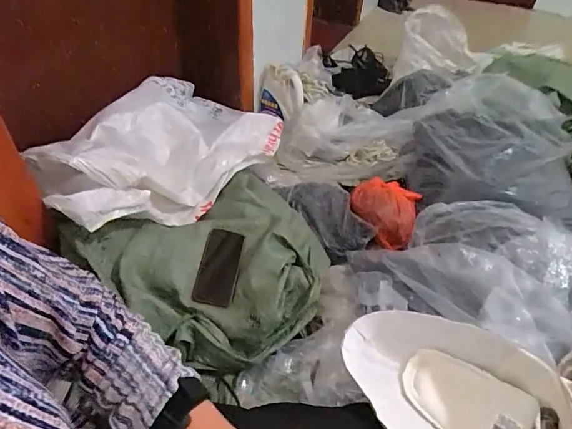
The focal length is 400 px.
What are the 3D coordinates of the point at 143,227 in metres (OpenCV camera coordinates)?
(-0.306, 0.028, 0.858)

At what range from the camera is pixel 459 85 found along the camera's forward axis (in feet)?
4.758

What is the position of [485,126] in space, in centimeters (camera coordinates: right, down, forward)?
(63.2, -28.0, 126.4)

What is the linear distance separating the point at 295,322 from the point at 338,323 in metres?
0.083

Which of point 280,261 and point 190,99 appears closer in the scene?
point 280,261

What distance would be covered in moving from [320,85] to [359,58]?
531mm

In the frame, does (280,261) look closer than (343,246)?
Yes

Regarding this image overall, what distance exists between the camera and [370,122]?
4.689ft

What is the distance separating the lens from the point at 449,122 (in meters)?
1.331

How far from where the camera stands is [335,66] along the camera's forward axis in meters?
1.790

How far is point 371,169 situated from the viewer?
1332 mm

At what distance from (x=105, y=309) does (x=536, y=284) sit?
82.3cm

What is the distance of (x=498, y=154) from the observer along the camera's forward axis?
1203mm

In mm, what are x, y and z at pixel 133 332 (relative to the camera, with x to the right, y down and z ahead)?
(-136, 104, 354)

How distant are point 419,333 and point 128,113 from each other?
0.802m

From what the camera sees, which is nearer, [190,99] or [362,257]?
[362,257]

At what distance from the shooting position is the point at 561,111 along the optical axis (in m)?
1.349

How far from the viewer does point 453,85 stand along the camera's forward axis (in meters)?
1.430

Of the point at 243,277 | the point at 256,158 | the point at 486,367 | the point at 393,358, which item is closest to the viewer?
the point at 486,367

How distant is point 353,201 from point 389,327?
24.79 inches

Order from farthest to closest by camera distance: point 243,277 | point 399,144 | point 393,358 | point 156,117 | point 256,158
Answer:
point 399,144 > point 256,158 > point 156,117 > point 243,277 > point 393,358

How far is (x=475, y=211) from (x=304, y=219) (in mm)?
438

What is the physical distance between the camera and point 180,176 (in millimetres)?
994
